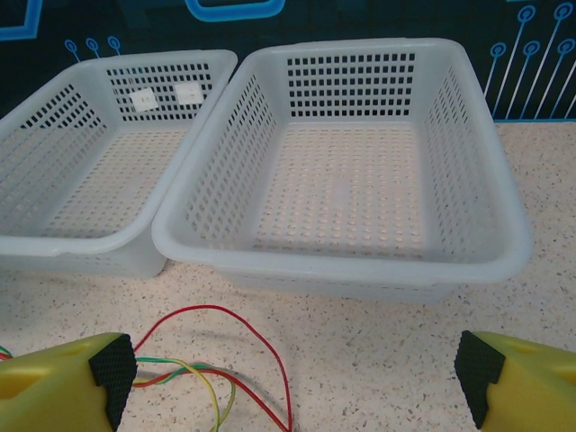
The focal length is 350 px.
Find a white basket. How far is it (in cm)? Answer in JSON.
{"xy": [345, 171], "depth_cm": 42.9}
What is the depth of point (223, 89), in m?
0.411
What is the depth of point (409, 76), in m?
0.449
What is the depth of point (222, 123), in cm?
36.6
